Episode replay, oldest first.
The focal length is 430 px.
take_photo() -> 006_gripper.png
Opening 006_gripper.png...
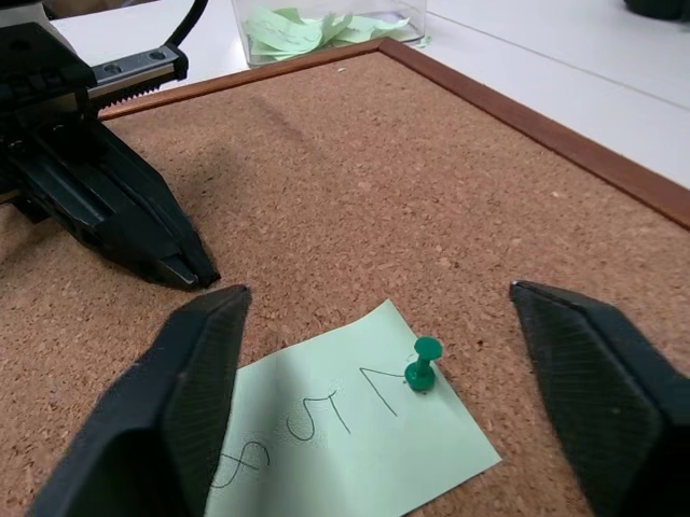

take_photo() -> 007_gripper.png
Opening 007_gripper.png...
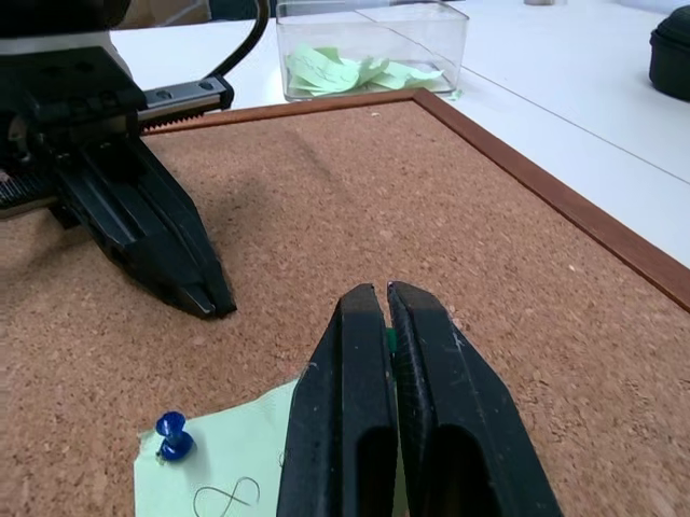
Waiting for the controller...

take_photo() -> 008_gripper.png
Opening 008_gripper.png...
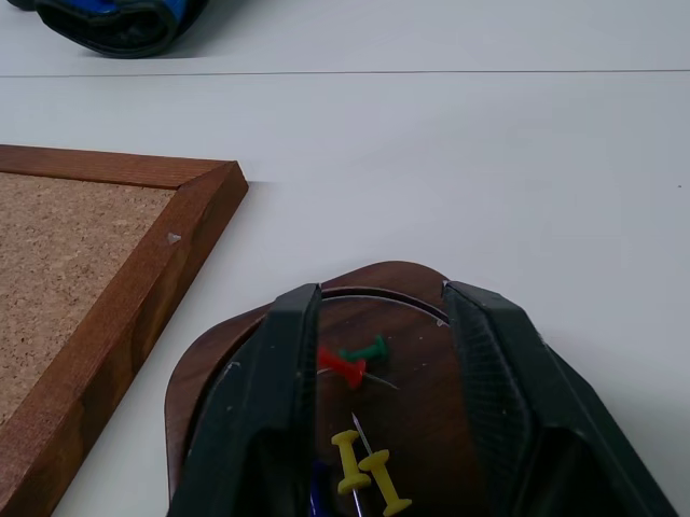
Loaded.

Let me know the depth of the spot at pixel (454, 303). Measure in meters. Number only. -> 0.093
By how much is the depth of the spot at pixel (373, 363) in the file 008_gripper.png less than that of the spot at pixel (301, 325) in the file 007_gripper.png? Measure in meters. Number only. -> 0.022
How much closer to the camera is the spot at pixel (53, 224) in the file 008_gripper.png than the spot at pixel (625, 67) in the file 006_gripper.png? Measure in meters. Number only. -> 0.094
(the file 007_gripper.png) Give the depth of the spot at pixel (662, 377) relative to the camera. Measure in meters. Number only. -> 0.127
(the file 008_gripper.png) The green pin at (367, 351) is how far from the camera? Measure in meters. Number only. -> 0.124
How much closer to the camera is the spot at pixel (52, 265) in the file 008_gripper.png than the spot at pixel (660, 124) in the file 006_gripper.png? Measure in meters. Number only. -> 0.056
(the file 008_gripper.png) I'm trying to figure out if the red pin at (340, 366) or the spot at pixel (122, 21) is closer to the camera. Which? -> red pin at (340, 366)
